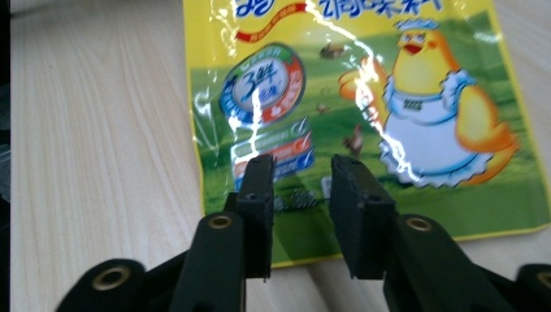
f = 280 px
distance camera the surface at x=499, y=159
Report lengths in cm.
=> The surface at x=499, y=159 sits about 9.8 cm away.
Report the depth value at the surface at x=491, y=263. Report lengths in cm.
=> Its depth is about 10.3 cm.
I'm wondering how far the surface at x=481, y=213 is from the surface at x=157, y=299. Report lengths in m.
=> 0.103 m
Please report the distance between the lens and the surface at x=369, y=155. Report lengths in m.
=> It's roughly 0.100 m from the lens.
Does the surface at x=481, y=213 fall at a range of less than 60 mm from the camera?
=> nope
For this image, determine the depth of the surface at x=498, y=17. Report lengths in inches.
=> Close to 6.9 in.
